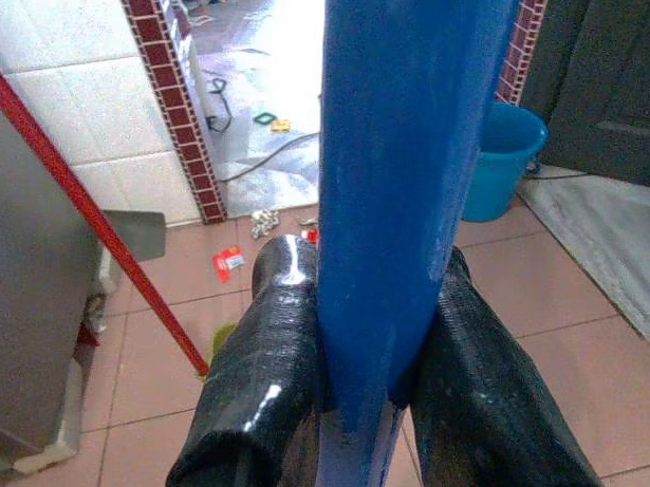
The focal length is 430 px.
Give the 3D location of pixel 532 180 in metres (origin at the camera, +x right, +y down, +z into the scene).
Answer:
(0.629, -0.192, 1.297)

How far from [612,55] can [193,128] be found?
3.477 feet

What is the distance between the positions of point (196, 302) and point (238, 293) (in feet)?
0.342

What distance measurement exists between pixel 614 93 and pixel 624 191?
11.45 inches

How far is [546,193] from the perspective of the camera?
1.252m

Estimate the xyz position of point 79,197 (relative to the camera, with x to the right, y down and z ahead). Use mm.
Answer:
(-295, -56, 514)

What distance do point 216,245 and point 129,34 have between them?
0.542 metres

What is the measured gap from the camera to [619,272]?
3.390 ft

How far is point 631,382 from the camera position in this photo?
2.813 feet

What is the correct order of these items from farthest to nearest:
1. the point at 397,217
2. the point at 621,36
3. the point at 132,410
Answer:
the point at 621,36, the point at 132,410, the point at 397,217

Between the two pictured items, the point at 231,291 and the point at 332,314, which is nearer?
the point at 332,314

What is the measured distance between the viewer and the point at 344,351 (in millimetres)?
67

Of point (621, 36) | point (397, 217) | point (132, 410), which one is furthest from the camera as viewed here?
point (621, 36)

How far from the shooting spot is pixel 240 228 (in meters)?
1.226

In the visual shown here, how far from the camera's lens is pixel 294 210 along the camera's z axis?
126.7 cm

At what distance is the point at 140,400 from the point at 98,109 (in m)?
0.666

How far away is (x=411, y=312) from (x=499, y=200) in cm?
116.7

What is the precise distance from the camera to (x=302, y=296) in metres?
0.070

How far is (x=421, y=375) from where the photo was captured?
7.0cm

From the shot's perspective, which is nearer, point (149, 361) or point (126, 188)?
point (149, 361)

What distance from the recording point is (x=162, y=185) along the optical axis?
1155 mm

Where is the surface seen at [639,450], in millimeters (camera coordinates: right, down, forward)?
(576, 379, 781)

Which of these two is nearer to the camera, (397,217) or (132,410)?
(397,217)
